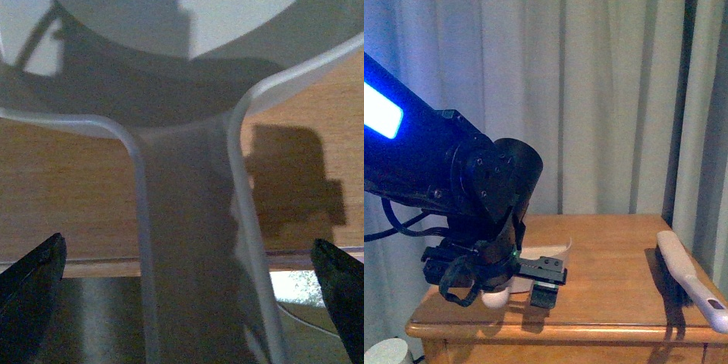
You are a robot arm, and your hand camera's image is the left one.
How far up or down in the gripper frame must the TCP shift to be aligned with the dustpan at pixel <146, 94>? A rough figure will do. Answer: up: 0.03 m
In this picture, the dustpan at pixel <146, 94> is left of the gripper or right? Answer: left
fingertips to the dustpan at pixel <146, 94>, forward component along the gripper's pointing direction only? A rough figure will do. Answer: about 0.08 m
